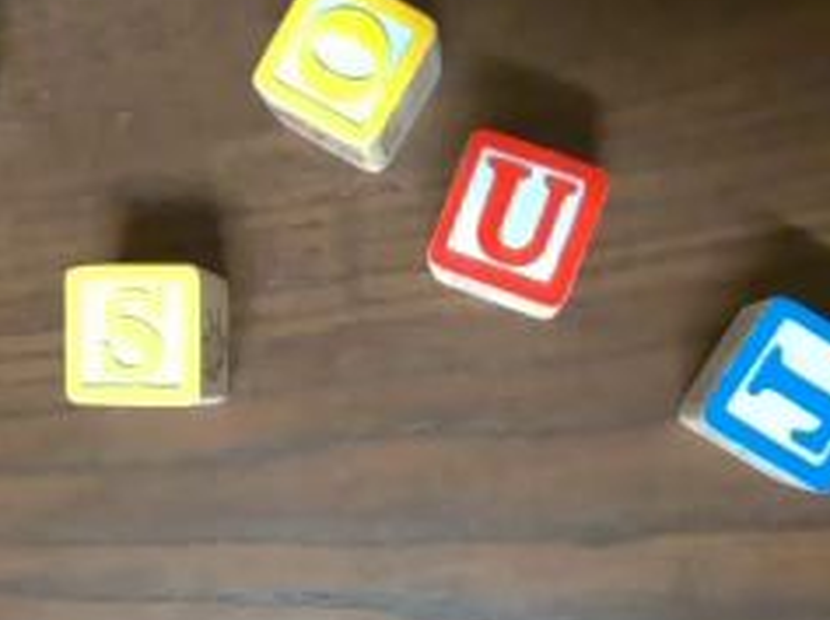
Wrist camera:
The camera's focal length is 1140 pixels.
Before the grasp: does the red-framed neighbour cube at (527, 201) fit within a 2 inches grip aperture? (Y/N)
Y
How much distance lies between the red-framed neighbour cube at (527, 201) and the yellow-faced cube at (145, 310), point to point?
3.3 inches
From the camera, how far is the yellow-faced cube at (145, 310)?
9.7 inches
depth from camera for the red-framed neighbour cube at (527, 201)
9.2 inches
